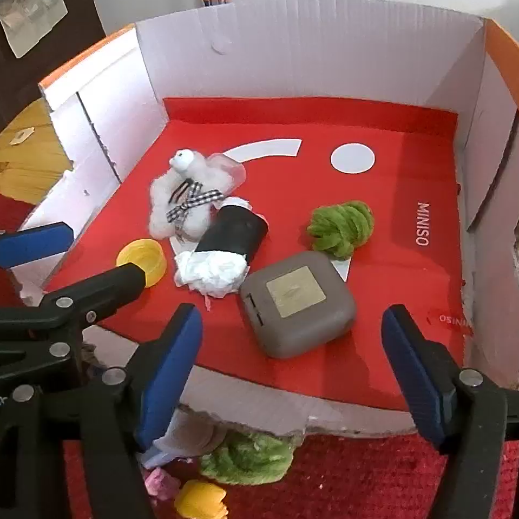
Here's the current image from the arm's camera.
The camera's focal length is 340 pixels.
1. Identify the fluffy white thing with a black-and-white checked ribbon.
It looks like a small fluffy toy animal with a checked bow.
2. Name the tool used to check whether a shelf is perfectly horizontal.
A spirit level.
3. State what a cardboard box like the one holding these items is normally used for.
It is normally used for storing or carrying things.
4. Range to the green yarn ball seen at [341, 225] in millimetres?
172
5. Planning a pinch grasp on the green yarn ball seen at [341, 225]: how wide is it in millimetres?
35
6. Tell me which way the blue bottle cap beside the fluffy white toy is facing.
The cap is yellow, not blue; its open side faces up.
